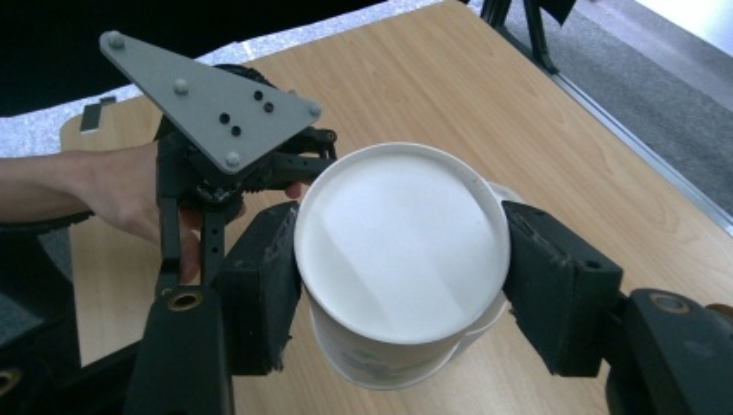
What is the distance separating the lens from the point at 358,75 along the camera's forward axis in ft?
1.66

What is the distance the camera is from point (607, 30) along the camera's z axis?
151.8 cm

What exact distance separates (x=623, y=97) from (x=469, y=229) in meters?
1.56

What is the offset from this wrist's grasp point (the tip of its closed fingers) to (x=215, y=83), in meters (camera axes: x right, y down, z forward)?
(-0.076, -0.061, 0.054)

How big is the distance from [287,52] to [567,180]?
403mm

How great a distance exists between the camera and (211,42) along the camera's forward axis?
1230 mm

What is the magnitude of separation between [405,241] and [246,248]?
1.43 inches

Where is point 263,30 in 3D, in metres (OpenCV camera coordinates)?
(-0.350, -0.606, 1.283)

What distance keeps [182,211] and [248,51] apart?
150.8 centimetres

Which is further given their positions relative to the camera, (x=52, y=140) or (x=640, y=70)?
(x=640, y=70)

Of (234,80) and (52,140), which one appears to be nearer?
(234,80)

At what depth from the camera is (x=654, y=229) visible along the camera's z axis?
0.38 m

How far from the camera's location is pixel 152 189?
0.23 metres

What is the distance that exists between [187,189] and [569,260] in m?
0.19

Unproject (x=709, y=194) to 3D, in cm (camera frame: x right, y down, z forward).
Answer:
(102.1, -3.7, 110.8)

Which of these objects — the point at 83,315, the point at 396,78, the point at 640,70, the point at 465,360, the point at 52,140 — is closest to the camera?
the point at 465,360

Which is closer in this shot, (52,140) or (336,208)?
(336,208)

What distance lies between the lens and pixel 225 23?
1.20 meters

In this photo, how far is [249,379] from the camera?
0.31 metres

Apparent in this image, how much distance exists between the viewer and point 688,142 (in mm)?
1208

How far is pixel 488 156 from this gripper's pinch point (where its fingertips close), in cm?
35.2

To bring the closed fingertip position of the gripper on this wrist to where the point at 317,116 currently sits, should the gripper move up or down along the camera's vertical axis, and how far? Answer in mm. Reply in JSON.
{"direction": "up", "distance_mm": 52}

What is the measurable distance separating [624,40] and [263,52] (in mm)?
1447

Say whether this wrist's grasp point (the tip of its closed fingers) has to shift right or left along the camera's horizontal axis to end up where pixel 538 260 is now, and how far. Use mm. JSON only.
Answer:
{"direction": "right", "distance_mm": 28}

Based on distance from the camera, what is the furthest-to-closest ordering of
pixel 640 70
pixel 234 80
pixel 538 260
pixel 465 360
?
pixel 640 70 > pixel 465 360 > pixel 234 80 > pixel 538 260

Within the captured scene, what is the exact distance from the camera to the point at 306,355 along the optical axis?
321mm

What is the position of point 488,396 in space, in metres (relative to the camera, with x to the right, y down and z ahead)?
(0.099, 0.154, 0.303)
